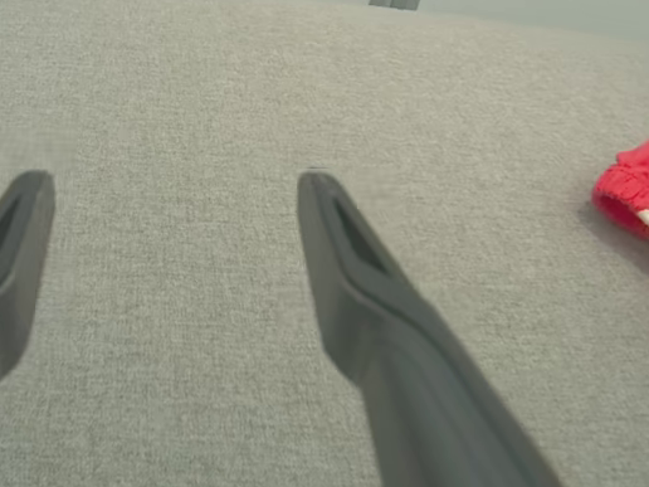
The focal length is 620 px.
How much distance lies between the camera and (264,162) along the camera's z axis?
291 mm

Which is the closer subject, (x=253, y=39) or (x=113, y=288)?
(x=113, y=288)

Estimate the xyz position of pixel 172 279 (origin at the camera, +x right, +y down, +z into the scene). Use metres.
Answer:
(-0.056, 0.014, 0.230)

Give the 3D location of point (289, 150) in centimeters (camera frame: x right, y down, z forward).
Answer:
(-1.6, -4.5, 30.3)

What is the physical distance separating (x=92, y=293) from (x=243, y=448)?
0.07 m

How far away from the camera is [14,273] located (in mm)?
77

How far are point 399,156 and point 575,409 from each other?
0.437ft

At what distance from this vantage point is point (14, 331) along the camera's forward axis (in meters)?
0.08

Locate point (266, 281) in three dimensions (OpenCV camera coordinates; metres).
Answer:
(-0.022, 0.014, 0.243)

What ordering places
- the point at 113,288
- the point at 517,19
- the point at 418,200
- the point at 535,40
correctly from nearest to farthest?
the point at 113,288 → the point at 418,200 → the point at 535,40 → the point at 517,19

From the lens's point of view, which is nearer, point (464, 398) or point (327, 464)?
point (464, 398)

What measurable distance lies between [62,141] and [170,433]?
146 mm

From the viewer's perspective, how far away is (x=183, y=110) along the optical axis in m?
0.31

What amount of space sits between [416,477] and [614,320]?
238 millimetres

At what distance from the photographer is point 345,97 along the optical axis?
354 mm

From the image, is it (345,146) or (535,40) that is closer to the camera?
(345,146)

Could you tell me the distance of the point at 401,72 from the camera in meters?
0.40

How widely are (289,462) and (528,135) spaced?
0.800 ft

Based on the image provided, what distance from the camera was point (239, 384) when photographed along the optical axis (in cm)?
21.3

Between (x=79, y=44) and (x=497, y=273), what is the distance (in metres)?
0.25

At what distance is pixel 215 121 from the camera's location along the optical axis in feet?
1.00

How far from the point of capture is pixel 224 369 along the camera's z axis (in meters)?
0.21

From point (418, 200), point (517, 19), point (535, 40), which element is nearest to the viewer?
point (418, 200)
